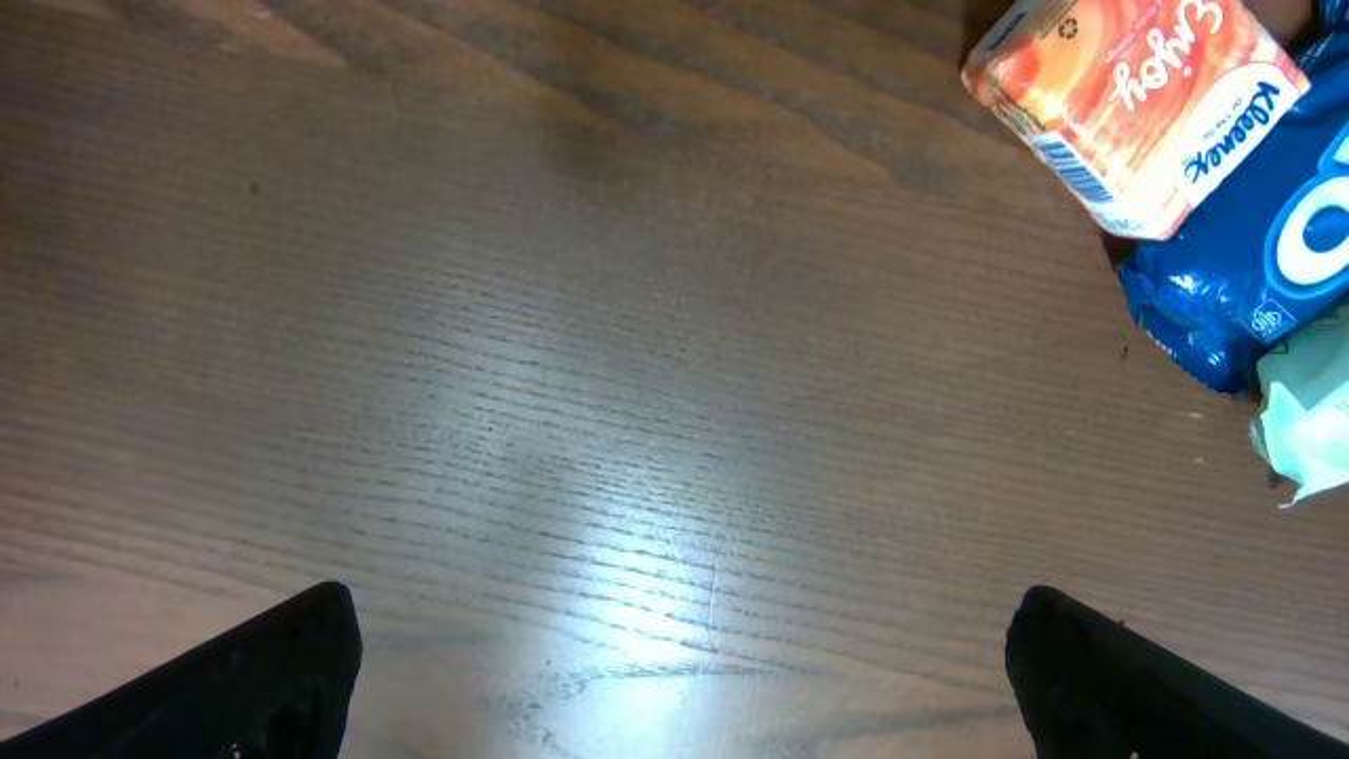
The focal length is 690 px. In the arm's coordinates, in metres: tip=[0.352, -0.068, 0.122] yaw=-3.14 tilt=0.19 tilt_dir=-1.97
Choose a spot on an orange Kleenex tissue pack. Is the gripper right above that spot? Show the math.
Orange Kleenex tissue pack: at (1141, 87)
Spot straight below the gripper: (646, 369)
Offset right in the picture ~ 0.125 m
Offset up in the picture ~ 0.085 m
Picture right, in the arm's axes = (cos(yaw), sin(yaw)) = (cos(-3.14), sin(-3.14)) = (-1.000, -0.002)
Picture up, in the arm's axes = (-sin(yaw), cos(yaw)) = (0.002, -1.000)
Move = offset right * picture right + offset up * picture up = 0.125 * (-1.000, -0.002) + 0.085 * (0.002, -1.000) = (-0.125, -0.085) m
New position = tip + move = (0.352, -0.068) + (-0.125, -0.085) = (0.227, -0.153) m
Length of the move = sqrt((-0.125)**2 + (-0.085)**2) = 0.151 m
Lined up (within 0.02 m)? 0.151 >= 0.02, so no
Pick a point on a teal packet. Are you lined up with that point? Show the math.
Teal packet: at (1299, 429)
Spot straight below the gripper: (646, 369)
Offset right in the picture ~ 0.189 m
Offset up in the picture ~ -0.007 m
Picture right, in the arm's axes = (cos(yaw), sin(yaw)) = (cos(-3.14), sin(-3.14)) = (-1.000, -0.002)
Picture up, in the arm's axes = (-sin(yaw), cos(yaw)) = (0.002, -1.000)
Move = offset right * picture right + offset up * picture up = 0.189 * (-1.000, -0.002) + (-0.007) * (0.002, -1.000) = (-0.189, 0.007) m
New position = tip + move = (0.352, -0.068) + (-0.189, 0.007) = (0.163, -0.061) m
Length of the move = sqrt((-0.189)**2 + 0.007**2) = 0.189 m
Lined up (within 0.02 m)? 0.189 >= 0.02, so no
